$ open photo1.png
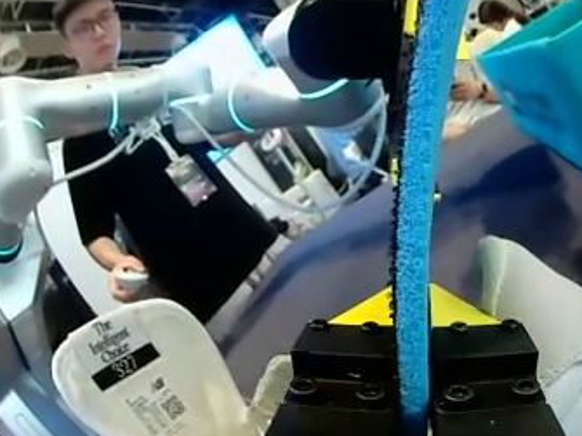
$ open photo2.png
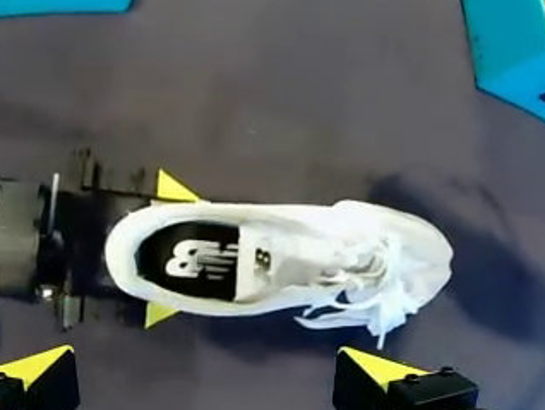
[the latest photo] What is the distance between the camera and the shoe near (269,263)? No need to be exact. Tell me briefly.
That's 23 centimetres.

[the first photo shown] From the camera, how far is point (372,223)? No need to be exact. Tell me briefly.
The depth is 65 centimetres.

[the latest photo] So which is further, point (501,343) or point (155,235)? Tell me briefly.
Point (501,343) is the more distant one.

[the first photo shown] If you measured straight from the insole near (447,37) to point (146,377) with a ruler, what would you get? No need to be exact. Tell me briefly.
The distance is about 17 centimetres.

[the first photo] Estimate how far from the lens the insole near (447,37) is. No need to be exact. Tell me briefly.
Looks like 5 centimetres.

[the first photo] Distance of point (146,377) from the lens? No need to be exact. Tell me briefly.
It's 15 centimetres away.

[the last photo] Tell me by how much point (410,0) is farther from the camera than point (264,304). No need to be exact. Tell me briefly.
It's 15 centimetres deeper.

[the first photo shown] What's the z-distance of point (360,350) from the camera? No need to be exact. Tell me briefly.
Its depth is about 8 centimetres.

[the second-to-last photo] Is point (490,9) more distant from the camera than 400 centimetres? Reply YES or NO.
NO.

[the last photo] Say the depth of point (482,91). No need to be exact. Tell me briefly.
About 38 centimetres.

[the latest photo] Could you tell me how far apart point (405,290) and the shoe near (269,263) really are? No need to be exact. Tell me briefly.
approx 12 centimetres

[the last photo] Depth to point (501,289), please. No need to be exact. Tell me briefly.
That's 37 centimetres.

